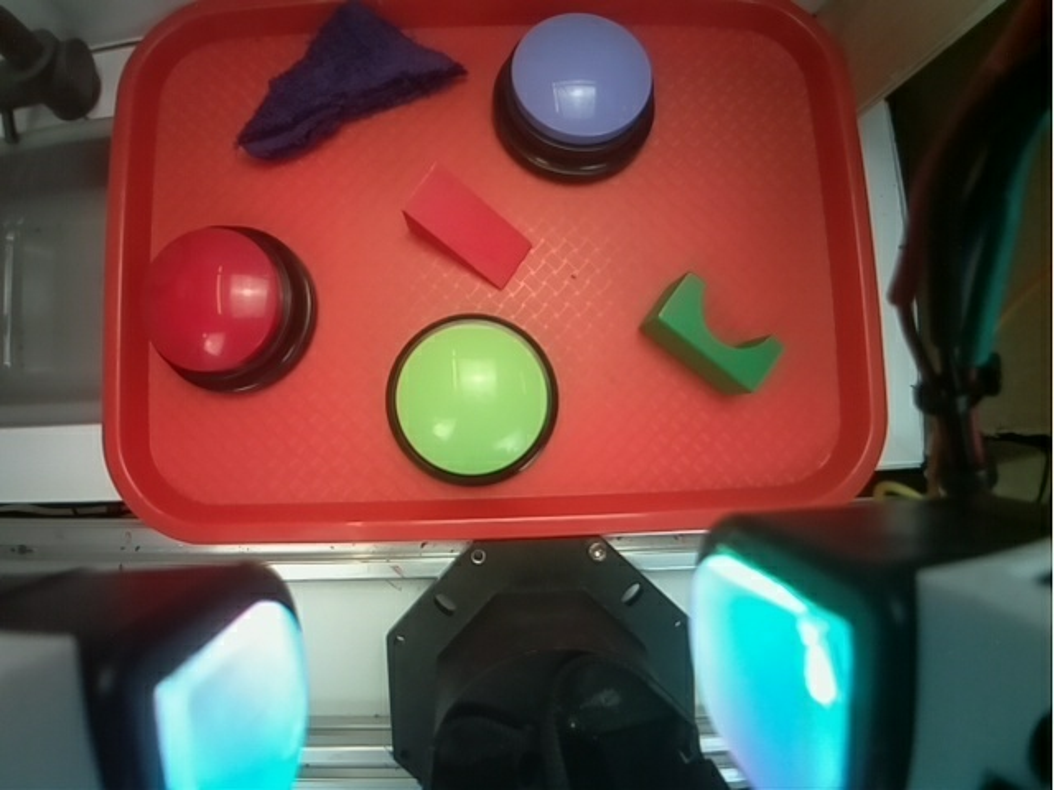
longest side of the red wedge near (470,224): 0.063 metres
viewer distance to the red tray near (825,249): 0.298 metres
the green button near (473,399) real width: 0.080 metres
